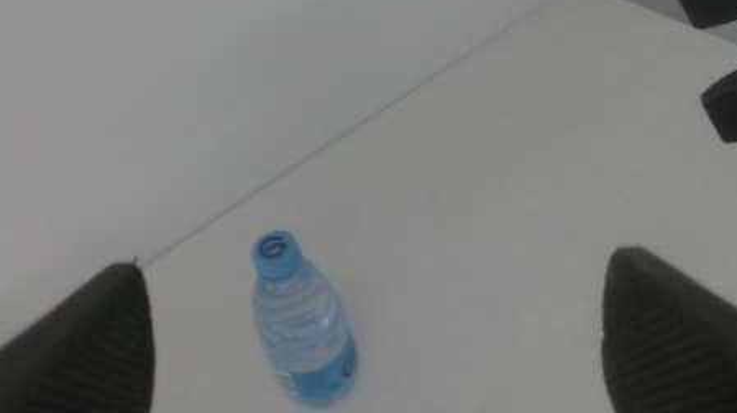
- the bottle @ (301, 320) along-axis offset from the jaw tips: 0.340 m
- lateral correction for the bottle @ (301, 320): left
